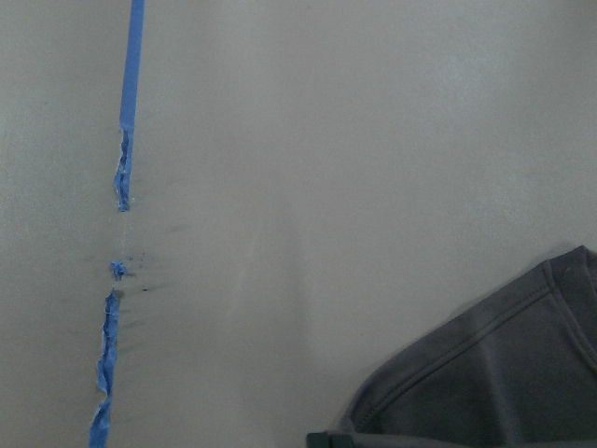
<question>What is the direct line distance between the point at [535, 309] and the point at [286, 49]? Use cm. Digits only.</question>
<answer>21.8</answer>
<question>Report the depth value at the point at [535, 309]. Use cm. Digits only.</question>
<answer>22.6</answer>
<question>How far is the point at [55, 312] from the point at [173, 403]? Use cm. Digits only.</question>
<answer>8.5</answer>
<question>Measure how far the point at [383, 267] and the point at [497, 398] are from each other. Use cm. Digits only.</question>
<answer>8.4</answer>
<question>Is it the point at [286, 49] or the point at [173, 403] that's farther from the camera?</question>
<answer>point at [286, 49]</answer>
